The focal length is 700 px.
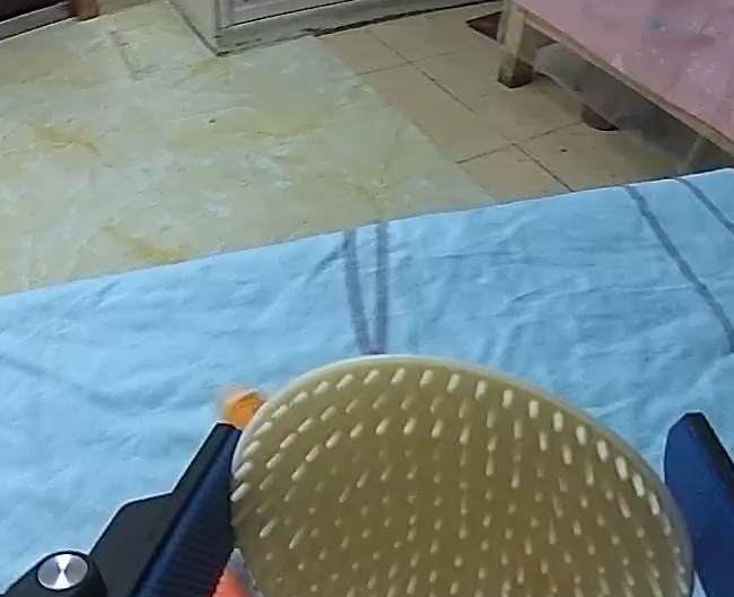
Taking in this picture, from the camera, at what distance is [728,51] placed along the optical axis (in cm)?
126.2

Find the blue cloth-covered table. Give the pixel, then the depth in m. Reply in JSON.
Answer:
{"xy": [1, 448], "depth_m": 0.247}

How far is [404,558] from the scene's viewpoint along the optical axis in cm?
10.2

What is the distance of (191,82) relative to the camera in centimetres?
189.9

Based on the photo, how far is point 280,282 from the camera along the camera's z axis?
0.31 meters

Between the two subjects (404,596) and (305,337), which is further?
(305,337)

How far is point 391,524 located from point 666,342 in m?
0.23

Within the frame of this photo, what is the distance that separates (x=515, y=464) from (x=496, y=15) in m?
2.43

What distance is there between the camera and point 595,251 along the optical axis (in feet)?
1.08

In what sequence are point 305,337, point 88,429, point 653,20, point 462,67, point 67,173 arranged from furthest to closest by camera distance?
point 462,67
point 67,173
point 653,20
point 305,337
point 88,429

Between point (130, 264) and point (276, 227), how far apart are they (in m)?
0.32

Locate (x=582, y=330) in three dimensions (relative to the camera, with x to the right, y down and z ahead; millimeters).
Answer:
(95, 15, 297)

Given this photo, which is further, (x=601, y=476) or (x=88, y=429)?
(x=88, y=429)

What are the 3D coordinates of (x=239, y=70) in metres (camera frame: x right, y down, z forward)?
(-0.387, -0.665, 1.954)

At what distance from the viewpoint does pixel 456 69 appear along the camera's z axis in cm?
198.4

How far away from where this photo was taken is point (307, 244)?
0.33 meters

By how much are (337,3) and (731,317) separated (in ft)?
6.75

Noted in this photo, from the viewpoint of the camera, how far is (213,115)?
5.830ft
